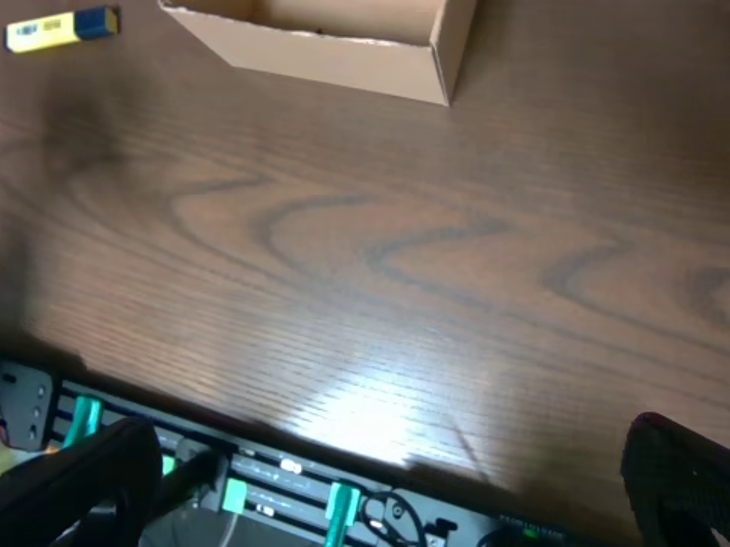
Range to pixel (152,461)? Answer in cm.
Depth: 10 cm.
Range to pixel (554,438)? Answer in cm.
That's 35 cm.
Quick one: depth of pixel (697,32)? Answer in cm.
That's 33 cm.
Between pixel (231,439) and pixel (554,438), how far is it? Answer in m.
They're about 0.25 m apart.
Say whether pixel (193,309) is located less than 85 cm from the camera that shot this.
Yep
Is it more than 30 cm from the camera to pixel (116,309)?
Yep
